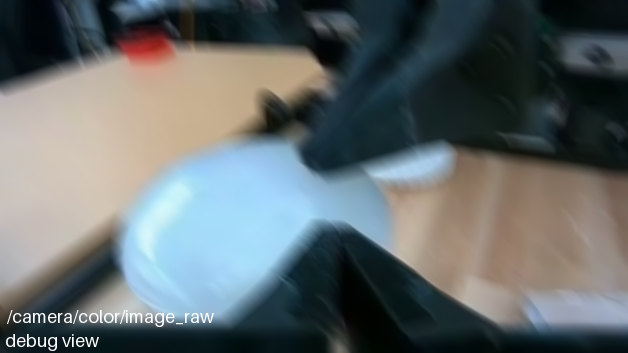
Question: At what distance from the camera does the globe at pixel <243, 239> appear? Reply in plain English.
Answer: Somewhere near 0.145 meters.

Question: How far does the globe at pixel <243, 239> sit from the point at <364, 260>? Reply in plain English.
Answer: Roughly 0.072 meters in a straight line.

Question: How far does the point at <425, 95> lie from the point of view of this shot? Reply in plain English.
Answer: Estimated at 0.137 meters.

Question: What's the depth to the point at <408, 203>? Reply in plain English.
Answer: The point at <408, 203> sits about 0.428 meters away.

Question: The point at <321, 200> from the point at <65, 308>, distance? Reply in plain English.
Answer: About 0.268 meters apart.

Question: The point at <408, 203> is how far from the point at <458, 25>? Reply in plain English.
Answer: Just about 0.309 meters.

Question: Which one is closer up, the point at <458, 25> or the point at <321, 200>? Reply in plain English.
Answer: Should be the point at <458, 25>.

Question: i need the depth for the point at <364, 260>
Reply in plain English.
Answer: Looks like 0.082 meters.

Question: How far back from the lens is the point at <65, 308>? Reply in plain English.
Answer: That's 0.306 meters.

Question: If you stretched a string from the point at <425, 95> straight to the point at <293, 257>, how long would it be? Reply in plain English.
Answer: Roughly 0.079 meters.

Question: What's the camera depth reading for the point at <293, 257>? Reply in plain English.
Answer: About 0.085 meters.

